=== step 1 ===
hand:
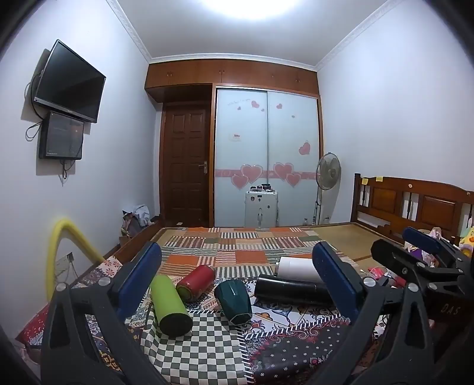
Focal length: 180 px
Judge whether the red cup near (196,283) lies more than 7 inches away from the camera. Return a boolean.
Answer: True
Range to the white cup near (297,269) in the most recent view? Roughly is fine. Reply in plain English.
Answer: The white cup near (297,269) in the most recent view sits about 16 inches away.
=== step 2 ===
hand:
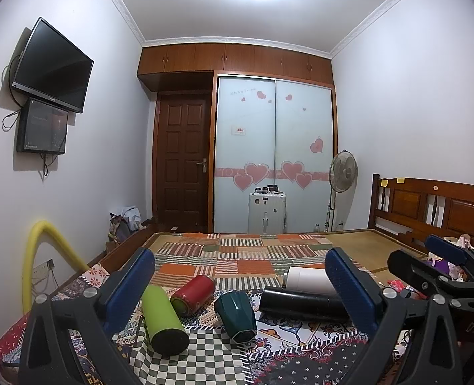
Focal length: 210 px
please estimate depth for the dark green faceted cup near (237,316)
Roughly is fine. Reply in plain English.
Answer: It's about 12 inches away.
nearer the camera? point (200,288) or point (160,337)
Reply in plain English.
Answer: Point (160,337).
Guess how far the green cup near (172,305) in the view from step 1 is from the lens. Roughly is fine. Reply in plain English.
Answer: Estimated at 11 inches.
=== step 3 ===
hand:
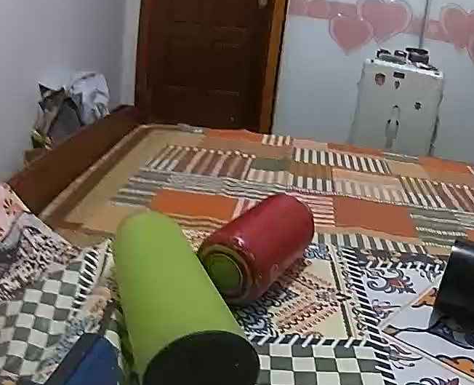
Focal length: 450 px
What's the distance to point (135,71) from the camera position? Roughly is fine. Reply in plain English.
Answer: It's roughly 113 inches from the lens.
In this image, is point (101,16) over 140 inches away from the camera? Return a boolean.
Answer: False
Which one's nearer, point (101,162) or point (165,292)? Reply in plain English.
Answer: It's point (165,292).
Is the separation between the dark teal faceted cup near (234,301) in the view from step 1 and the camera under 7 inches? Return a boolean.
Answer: False
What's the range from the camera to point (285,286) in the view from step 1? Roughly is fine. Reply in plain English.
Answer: About 14 inches.
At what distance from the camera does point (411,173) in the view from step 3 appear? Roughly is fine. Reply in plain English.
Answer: About 49 inches.
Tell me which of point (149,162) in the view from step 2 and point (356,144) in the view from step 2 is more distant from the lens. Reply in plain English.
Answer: Point (149,162) in the view from step 2, I'd say.
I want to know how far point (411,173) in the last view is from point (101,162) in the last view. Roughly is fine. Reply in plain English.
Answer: Roughly 34 inches.
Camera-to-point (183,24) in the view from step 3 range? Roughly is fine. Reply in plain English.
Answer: Approximately 107 inches.
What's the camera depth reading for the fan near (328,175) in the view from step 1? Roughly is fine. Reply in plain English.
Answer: I'd estimate 73 inches.
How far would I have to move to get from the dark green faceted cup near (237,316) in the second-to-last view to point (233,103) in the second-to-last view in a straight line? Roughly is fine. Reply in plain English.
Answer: Straight line: 91 inches.
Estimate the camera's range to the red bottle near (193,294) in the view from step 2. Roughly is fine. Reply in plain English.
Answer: Depth: 15 inches.
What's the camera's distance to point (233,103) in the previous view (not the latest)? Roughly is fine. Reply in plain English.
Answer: Close to 89 inches.
